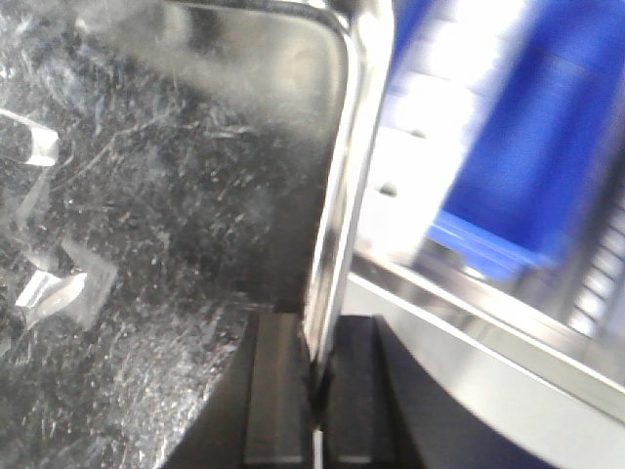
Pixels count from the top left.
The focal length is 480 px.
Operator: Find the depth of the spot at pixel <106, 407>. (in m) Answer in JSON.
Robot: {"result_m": 0.147}
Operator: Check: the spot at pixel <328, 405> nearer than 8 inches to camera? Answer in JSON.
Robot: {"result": true}
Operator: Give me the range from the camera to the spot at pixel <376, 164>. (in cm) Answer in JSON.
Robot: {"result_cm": 26.8}
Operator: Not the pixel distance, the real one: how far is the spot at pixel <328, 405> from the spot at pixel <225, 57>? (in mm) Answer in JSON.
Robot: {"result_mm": 110}
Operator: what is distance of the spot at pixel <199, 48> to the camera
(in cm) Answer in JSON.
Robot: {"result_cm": 15.3}
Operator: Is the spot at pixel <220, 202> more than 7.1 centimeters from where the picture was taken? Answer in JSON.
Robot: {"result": true}
